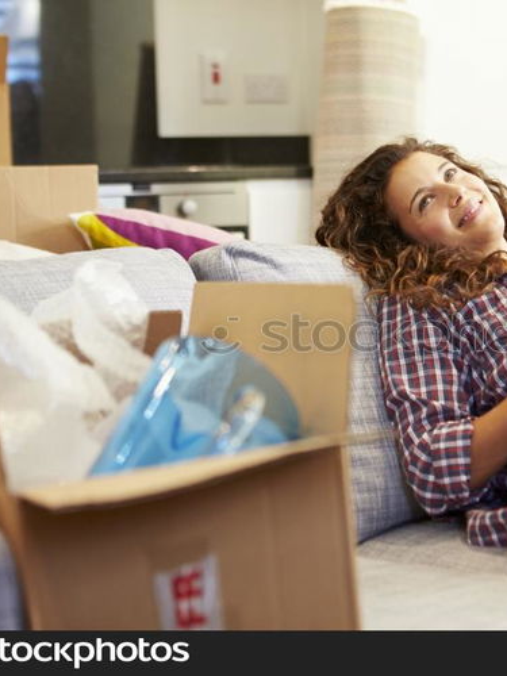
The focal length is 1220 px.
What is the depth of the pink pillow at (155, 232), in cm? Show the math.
Endpoints: (71, 220), (239, 239)
Physical span ≈ 28.2 cm
Apparent span = √((239 − 71)² + (239 − 220)²) = 169 px
Depth = focal length × physical span ÷ apparent span = 1220 × 28.2 ÷ 169 = 203.6 cm
